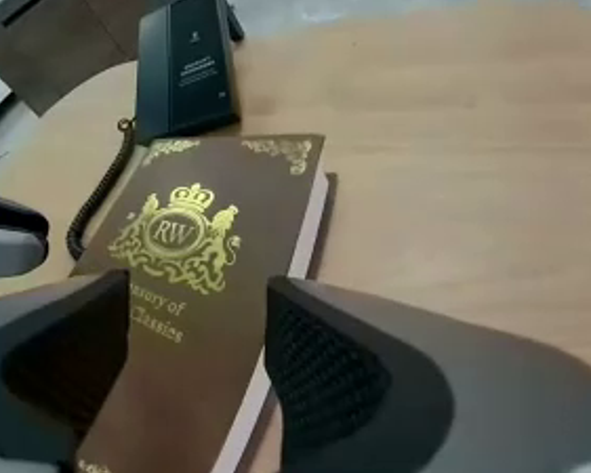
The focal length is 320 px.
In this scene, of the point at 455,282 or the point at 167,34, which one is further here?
the point at 167,34

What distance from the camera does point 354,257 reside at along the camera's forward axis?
19.2cm

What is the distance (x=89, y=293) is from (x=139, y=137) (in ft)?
0.827

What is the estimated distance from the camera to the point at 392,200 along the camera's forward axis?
7.82 inches

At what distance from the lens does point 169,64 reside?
0.282 metres

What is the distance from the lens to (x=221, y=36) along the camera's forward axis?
0.888 feet

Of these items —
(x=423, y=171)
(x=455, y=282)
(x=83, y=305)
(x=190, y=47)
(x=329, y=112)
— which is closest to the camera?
(x=83, y=305)

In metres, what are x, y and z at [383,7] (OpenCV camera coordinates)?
(0.398, -0.839, 1.036)

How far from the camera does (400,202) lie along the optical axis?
196mm

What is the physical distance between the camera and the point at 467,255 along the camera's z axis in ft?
0.558

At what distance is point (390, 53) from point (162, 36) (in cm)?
25.0

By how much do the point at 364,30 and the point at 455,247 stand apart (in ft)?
0.752

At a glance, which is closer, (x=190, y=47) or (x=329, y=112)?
(x=329, y=112)

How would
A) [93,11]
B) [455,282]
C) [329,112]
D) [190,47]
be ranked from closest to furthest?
[455,282], [329,112], [190,47], [93,11]

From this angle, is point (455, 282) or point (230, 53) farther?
point (230, 53)

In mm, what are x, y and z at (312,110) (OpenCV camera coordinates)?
(17, -101, 251)

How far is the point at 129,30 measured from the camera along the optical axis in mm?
1085

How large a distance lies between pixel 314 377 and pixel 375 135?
6.90 inches

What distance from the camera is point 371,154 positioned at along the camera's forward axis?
0.709 feet

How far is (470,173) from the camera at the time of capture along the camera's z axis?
0.188m

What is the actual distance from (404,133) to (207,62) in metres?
0.199

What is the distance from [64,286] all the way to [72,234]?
0.243m

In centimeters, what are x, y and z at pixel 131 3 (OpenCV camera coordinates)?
(-72.0, -104.1, 104.0)
